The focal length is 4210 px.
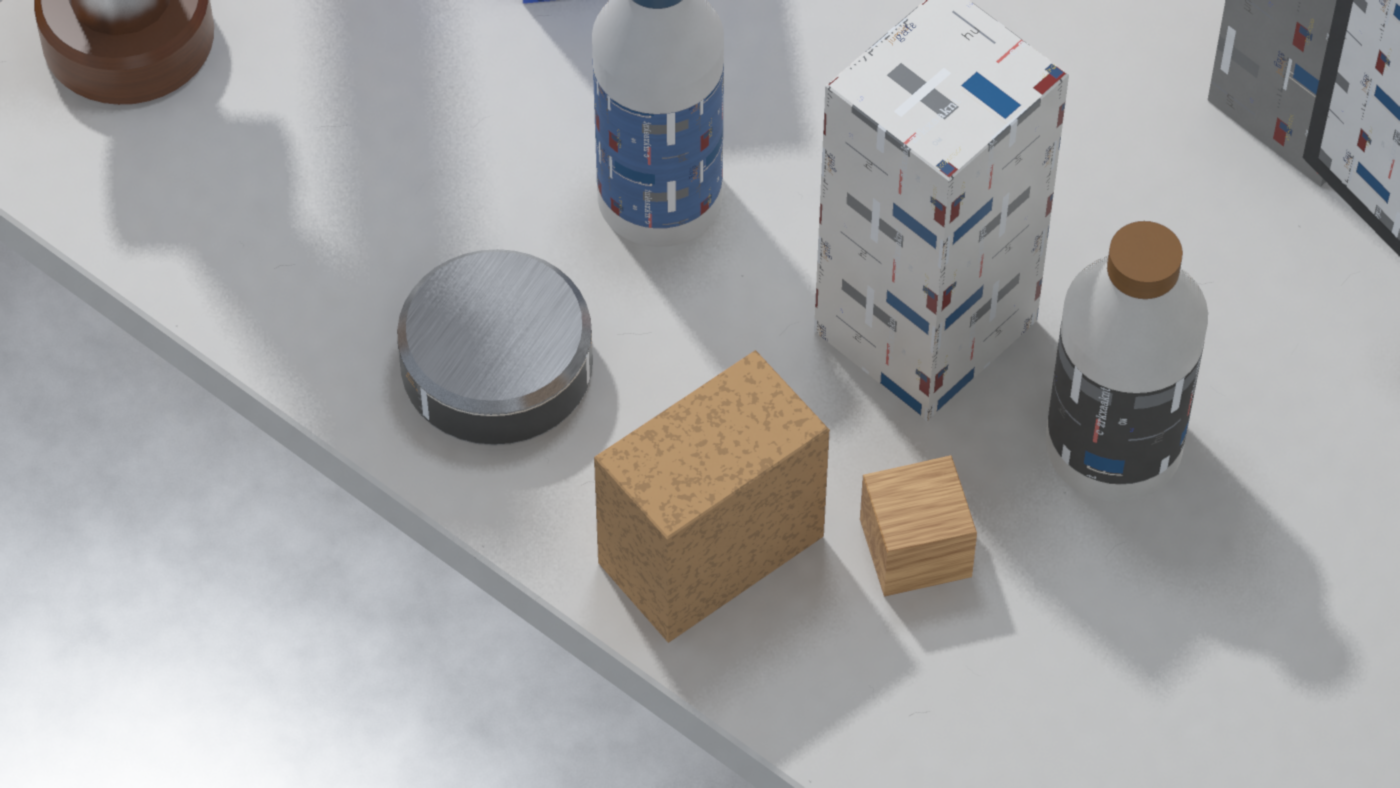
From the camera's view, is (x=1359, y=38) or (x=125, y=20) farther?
(x=125, y=20)

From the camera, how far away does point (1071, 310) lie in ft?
5.749

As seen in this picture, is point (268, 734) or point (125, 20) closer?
point (125, 20)

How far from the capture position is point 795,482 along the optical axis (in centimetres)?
176.1

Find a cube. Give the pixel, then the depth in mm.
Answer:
[917, 525], 1780 mm

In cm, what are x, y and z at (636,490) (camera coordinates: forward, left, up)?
(172.9, 2.6, -4.0)

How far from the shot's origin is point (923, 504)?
1.785m

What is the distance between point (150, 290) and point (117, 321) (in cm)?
3.0

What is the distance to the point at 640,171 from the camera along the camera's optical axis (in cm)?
185.2

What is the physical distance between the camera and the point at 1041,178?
1771 millimetres

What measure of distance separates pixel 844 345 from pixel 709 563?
0.149 metres

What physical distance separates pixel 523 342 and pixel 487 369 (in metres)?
0.021

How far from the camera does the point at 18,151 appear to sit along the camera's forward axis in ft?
6.325

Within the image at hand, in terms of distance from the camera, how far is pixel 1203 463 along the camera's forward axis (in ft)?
6.043

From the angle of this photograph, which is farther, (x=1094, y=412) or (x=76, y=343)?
(x=76, y=343)

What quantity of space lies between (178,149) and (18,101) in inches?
3.16

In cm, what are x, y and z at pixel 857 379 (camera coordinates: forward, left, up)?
(186.4, -7.0, 0.6)

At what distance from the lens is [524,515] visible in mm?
1828

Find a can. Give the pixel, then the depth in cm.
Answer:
[495, 347], 183.1 cm
